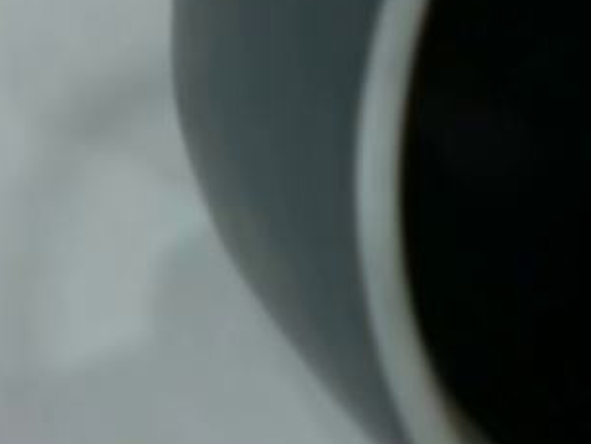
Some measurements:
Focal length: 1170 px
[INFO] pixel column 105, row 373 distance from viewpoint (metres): 0.180
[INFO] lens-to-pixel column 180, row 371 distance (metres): 0.183
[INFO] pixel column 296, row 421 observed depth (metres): 0.189
